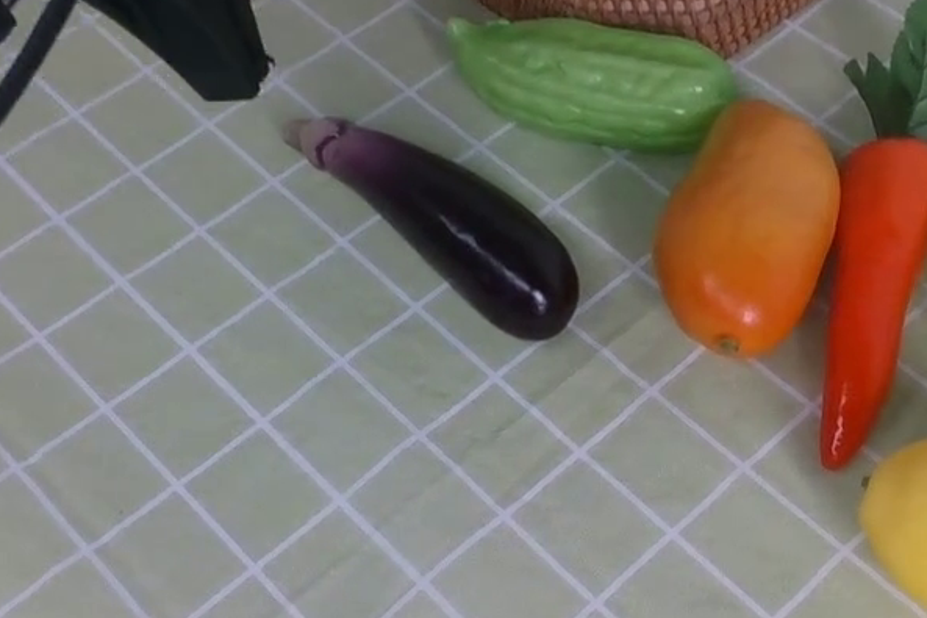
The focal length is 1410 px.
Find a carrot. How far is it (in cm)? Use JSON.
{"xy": [912, 89], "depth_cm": 59.3}
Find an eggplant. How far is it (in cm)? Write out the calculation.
Position in the image: (474, 233)
Edges: (410, 244), (473, 174)
Size in the image = √((473 − 410)² + (244 − 174)²) = 94 px
Physical size ≈ 3.8 cm
Distance from the camera = focal length × physical size / size in the image = 1410 × 3.8 / 94 = 57.0 cm
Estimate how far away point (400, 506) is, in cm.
52.9
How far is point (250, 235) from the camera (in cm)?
60.9
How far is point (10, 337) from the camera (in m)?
0.581
